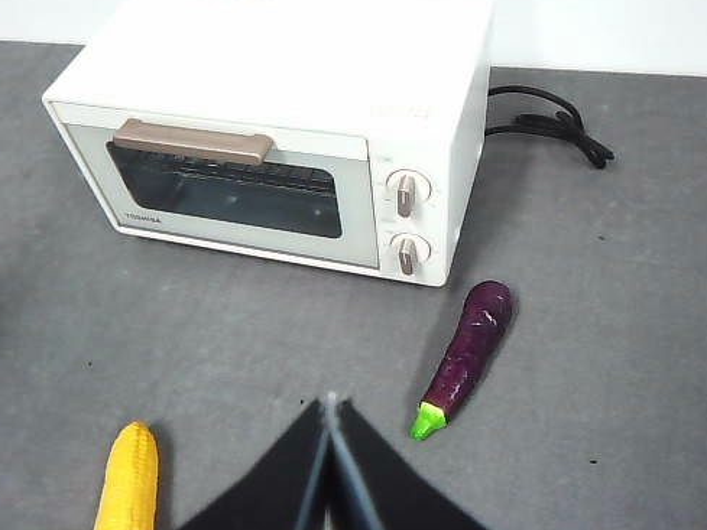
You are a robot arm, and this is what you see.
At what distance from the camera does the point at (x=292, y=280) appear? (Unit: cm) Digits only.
67.5
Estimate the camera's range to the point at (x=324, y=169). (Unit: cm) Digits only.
54.2
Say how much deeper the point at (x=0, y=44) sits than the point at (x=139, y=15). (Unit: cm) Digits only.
39.2
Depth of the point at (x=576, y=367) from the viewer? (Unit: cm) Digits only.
58.5
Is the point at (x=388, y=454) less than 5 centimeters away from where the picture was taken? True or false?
False.
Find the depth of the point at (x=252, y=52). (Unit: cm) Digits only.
57.8
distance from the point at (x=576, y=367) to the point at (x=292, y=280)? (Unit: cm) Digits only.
28.7
